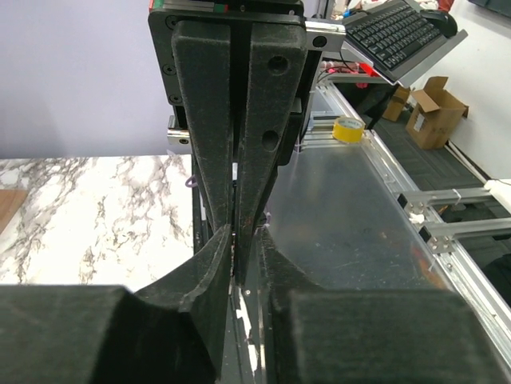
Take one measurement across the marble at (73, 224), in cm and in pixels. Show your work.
Physical size: about 38.1 cm
Edge pixels: (7, 226), (192, 221)
Size in the image = sqrt((192 - 7)^2 + (226 - 221)^2) = 185 px
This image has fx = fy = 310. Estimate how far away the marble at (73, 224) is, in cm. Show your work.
Distance from the camera = focal length * physical size / size in the image = 310 * 38.1 / 185 = 63.8 cm
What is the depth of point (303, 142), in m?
0.966
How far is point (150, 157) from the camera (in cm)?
85.6
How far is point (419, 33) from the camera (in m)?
0.699
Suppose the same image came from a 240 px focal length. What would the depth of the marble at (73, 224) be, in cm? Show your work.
Distance from the camera = focal length * physical size / size in the image = 240 * 38.1 / 185 = 49.4 cm
